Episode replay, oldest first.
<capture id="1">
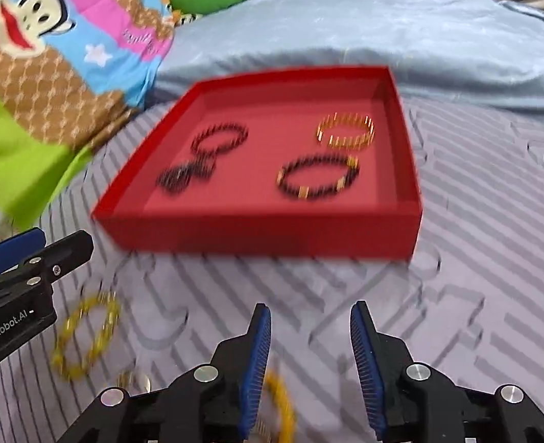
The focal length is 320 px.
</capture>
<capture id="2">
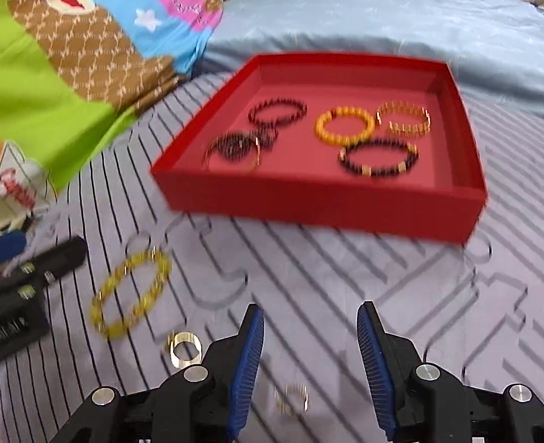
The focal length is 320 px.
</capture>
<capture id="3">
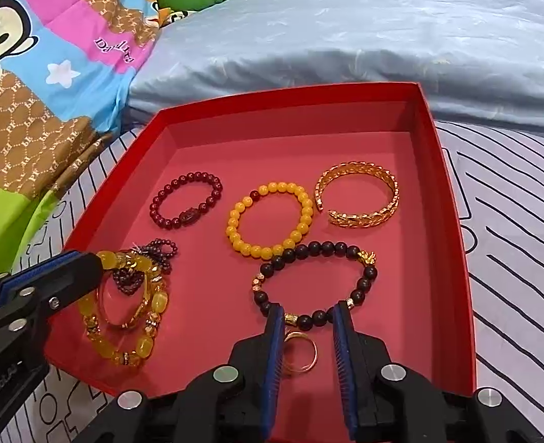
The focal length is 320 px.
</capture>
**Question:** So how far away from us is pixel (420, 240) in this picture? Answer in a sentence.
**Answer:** The photo places pixel (420, 240) at a depth of 17.7 centimeters.

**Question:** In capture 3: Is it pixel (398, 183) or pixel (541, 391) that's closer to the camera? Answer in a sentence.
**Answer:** Weighing pixel (398, 183) against pixel (541, 391) for camera distance, the nearer is pixel (541, 391).

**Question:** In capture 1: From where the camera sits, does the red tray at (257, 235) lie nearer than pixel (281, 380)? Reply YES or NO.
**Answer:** NO

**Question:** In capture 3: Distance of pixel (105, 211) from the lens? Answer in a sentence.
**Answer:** The estimated depth of pixel (105, 211) from the camera is 22.9 centimeters.

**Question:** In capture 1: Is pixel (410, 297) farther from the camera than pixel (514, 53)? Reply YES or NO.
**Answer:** NO

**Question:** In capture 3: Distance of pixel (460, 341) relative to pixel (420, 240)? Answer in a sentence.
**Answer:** A straight line from pixel (420, 240) to pixel (460, 341) would be 8.5 centimeters long.

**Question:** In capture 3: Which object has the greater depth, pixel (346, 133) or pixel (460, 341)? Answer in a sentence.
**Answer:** When pixel (346, 133) and pixel (460, 341) are compared by camera distance, the farther is pixel (346, 133).

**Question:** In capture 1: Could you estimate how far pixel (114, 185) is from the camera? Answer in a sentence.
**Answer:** Pixel (114, 185) has a depth from the camera of 25.2 centimeters.

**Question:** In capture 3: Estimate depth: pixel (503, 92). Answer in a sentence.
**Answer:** Pixel (503, 92) has a depth from the camera of 27.0 centimeters.

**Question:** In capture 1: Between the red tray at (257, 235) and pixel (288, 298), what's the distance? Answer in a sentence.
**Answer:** From the red tray at (257, 235) to pixel (288, 298) it is 4.5 centimeters.

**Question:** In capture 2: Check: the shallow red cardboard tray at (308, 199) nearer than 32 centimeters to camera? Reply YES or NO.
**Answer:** YES

